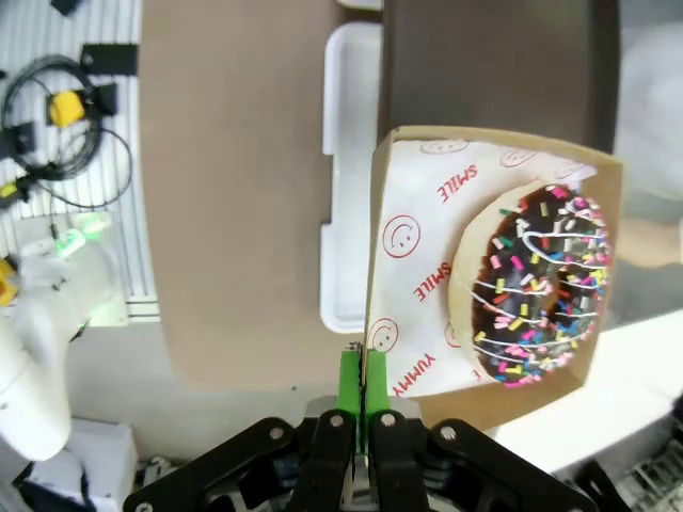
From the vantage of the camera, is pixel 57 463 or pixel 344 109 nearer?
pixel 344 109

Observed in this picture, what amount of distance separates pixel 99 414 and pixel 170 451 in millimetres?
460

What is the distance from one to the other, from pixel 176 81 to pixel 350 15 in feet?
0.825

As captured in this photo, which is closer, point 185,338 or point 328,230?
point 328,230

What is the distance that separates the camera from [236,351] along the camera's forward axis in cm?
61.8

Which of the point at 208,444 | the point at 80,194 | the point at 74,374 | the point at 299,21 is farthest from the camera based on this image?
the point at 208,444

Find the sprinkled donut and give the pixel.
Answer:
(542, 283)

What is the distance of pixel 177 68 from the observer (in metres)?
0.437

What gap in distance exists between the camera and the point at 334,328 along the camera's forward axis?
0.603 metres

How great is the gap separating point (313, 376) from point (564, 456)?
39.98 inches

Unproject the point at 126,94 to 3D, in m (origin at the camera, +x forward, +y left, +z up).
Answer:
(0.547, 0.371, 0.293)

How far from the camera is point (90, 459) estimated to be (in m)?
1.459

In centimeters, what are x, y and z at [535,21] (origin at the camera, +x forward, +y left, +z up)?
(32.4, -21.0, 26.4)

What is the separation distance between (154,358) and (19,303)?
1.345 metres

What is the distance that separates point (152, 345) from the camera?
1.611 m

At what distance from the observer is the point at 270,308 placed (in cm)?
59.9

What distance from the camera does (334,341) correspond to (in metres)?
0.648

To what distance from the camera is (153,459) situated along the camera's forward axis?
1.853 meters
